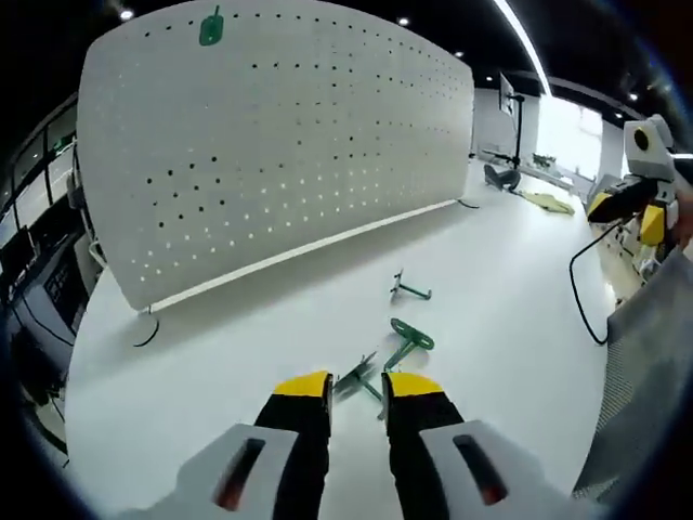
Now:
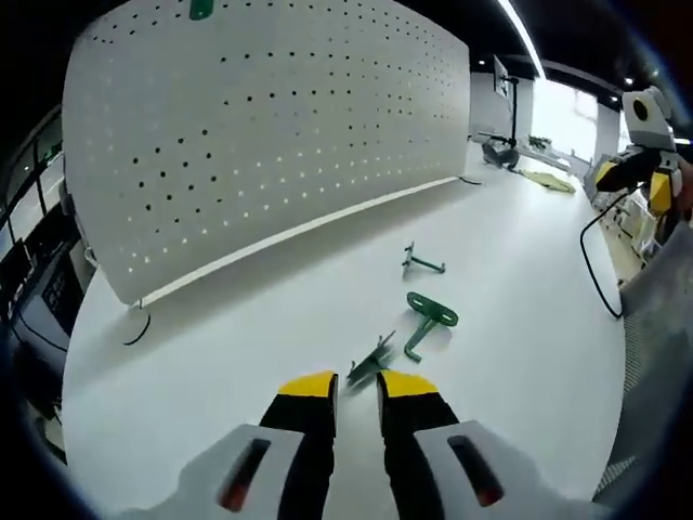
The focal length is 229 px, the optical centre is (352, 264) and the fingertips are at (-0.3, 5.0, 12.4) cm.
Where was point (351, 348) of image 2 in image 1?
[337, 362]
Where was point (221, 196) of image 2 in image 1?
[228, 218]
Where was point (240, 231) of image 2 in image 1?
[246, 250]
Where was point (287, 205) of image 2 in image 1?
[289, 228]
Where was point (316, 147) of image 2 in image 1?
[317, 175]
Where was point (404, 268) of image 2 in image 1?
[392, 294]
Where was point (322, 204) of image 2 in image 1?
[322, 227]
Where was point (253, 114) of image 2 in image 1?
[259, 141]
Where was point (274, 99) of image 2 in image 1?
[279, 126]
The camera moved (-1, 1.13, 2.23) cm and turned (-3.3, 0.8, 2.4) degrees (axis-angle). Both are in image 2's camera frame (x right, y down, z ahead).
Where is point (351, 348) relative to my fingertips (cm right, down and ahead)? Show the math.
Match in image 1: (337, 362)
Lens distortion: small
With the camera's turn undone = (337, 362) rotated by (3.3, -0.8, -2.4) degrees = (338, 347)
Shift in x = 338 − 351 = -13 px
Pixels from centre = 338 − 352 = -14 px
Depth = (focal length × move right − pixels from centre × move ahead) ÷ shift = (229 × (-1) − (-14) × 2.23) ÷ (-13) = (-229 − (-31.22)) ÷ (-13) = -197.78 ÷ (-13) = 15.2 cm
Right of the camera ≈ -0.1 cm
Down from the camera ≈ 5.8 cm
Offset = (right, down, depth) − fingertips = (-0.1, 5.8, 15.2) − (-0.3, 5.0, 12.4) = (0.2, 0.8, 2.8) cm
Between the fingers? no
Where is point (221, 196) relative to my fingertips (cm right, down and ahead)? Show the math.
Match in image 1: (228, 218)
Lens distortion: too large to triangulate
Estimated depth ≈ 20.6 cm
Right of the camera ≈ -13.9 cm
Down from the camera ≈ -7.2 cm
Offset = (right, down, depth) − fingertips = (-13.9, -7.2, 20.6) − (-0.3, 5.0, 12.4) = (-13.6, -12.2, 8.2) cm
Between the fingers? no
